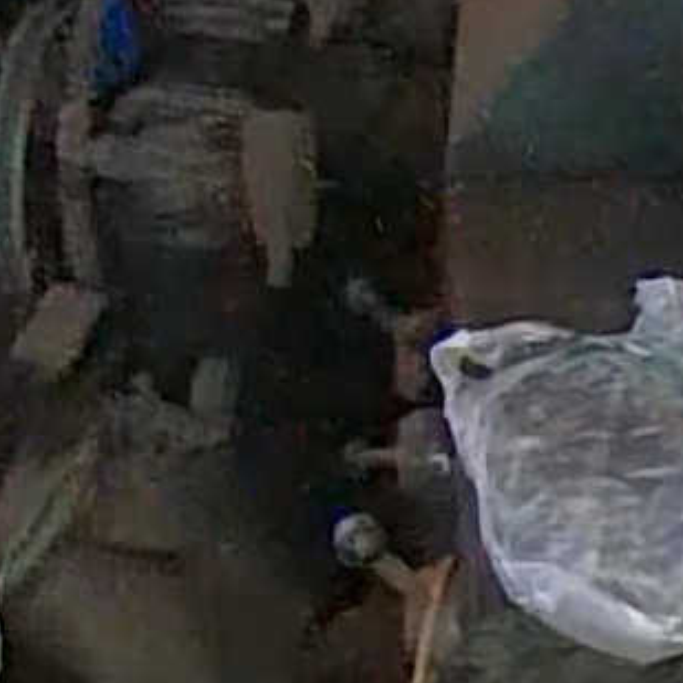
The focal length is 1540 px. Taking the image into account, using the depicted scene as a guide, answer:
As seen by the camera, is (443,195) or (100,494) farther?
(100,494)

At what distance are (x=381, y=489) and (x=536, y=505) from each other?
9.55 inches

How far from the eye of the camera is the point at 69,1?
148.8 centimetres

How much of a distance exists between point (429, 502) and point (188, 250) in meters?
0.268

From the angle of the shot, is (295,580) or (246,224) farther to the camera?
(295,580)

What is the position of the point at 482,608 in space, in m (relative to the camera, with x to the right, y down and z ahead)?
(0.082, 0.154, 0.888)

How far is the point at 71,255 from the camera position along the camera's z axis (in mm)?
1204

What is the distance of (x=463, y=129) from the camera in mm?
1020

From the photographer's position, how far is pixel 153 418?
1.230 meters

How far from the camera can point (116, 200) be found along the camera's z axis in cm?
116.2

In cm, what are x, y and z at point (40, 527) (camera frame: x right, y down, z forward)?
(-26.1, 16.1, 132.9)

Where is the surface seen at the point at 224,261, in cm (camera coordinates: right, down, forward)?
(-8.7, -5.9, 113.8)

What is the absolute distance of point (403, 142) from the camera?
1.080 m

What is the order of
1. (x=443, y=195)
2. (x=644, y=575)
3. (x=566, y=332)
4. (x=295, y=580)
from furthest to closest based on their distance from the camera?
(x=295, y=580)
(x=443, y=195)
(x=566, y=332)
(x=644, y=575)

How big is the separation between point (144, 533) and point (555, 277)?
49.4 cm

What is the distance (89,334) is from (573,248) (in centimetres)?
45.2

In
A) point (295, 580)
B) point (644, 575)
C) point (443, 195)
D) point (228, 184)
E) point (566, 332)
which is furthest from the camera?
point (295, 580)

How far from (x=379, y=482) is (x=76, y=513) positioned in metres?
0.356

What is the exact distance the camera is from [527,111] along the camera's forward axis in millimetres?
990

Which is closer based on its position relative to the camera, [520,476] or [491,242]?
[520,476]

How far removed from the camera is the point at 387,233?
1032mm

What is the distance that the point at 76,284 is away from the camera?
120.7 cm

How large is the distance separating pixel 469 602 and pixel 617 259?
222mm
